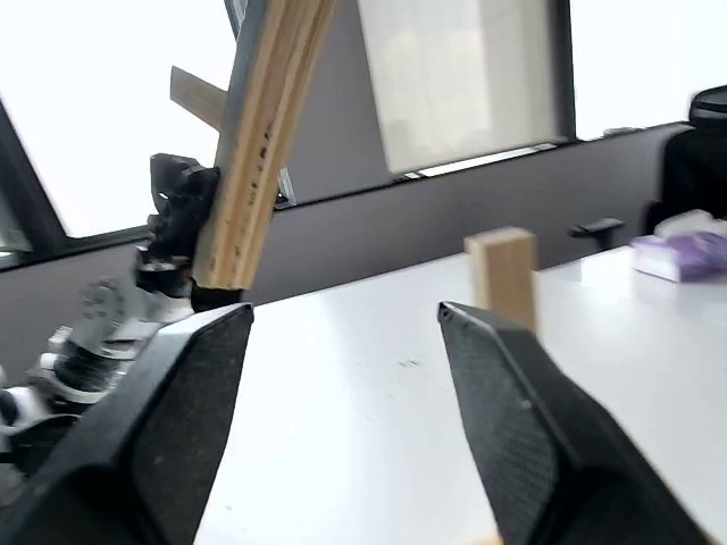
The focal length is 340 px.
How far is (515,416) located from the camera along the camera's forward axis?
6.2 cm

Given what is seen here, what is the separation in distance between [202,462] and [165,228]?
222mm

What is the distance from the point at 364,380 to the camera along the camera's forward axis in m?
0.521

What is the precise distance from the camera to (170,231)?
0.246 meters

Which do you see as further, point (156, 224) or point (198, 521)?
point (156, 224)

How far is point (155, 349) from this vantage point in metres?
0.069

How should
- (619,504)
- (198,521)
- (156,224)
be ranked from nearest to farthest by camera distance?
(619,504), (198,521), (156,224)

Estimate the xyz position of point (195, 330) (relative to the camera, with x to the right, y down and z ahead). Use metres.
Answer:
(-0.034, 0.008, 0.073)

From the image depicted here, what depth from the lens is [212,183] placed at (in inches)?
9.33

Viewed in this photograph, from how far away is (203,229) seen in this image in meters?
0.245

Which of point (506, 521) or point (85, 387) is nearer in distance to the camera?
point (506, 521)

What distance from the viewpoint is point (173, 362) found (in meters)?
0.064

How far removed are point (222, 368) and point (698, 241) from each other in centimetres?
81.0

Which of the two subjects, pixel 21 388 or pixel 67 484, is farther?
pixel 21 388

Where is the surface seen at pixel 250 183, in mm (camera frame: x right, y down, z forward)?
(-73, -73, 234)

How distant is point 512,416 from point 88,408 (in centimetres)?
39.4

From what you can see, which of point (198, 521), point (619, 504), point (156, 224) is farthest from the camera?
point (156, 224)

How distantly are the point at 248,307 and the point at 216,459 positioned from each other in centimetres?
4.1

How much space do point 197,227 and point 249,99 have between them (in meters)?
0.093

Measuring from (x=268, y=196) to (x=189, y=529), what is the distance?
0.688ft

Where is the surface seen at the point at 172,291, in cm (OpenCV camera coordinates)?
(-15.0, 0.0, 28.0)

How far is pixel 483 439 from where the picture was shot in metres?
0.075

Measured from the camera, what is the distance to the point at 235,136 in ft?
0.728
